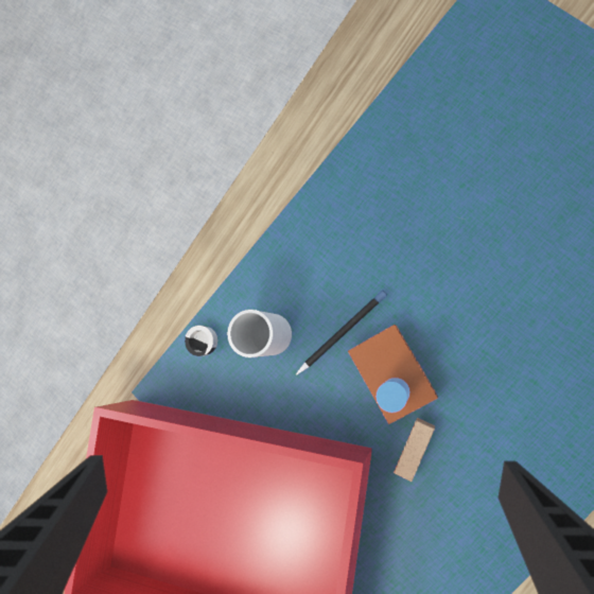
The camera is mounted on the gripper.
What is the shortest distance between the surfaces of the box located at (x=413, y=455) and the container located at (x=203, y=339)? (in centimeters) approx. 20.7 centimetres
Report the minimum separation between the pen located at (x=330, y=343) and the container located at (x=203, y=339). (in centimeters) approx. 8.8 centimetres
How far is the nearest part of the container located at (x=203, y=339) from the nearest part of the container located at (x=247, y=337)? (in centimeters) approx. 3.7 centimetres
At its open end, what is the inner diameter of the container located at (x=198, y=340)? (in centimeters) approx. 2.2 centimetres
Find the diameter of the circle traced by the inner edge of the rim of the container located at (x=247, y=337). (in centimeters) approx. 3.7 centimetres
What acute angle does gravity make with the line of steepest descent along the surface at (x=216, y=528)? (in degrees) approx. 90°
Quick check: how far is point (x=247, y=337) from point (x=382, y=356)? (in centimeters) approx. 13.0 centimetres
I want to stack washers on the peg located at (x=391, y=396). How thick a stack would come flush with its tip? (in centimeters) approx. 4.7 centimetres
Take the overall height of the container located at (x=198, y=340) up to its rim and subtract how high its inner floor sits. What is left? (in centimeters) approx. 1.0 centimetres
